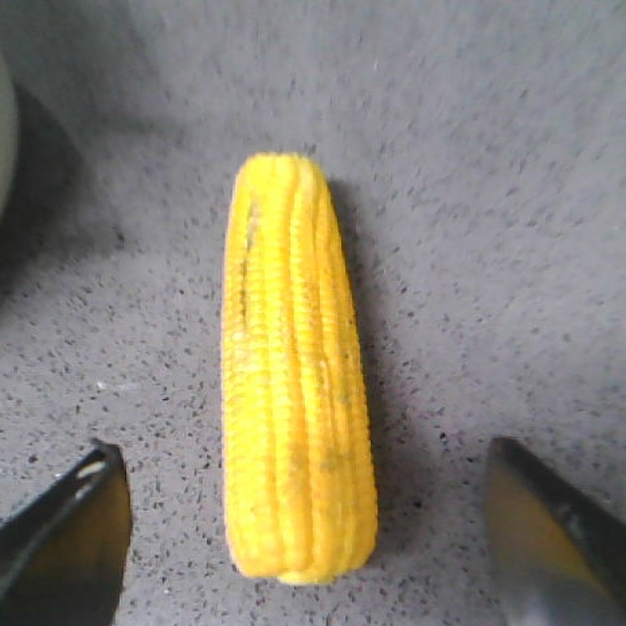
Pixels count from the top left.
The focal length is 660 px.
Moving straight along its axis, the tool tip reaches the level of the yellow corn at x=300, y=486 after 7 centimetres.
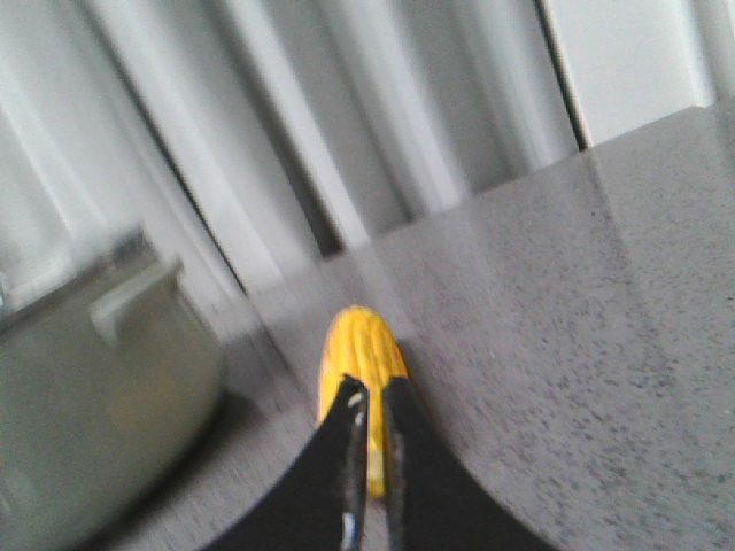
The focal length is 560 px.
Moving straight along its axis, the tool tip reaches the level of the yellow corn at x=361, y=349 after 17 centimetres.
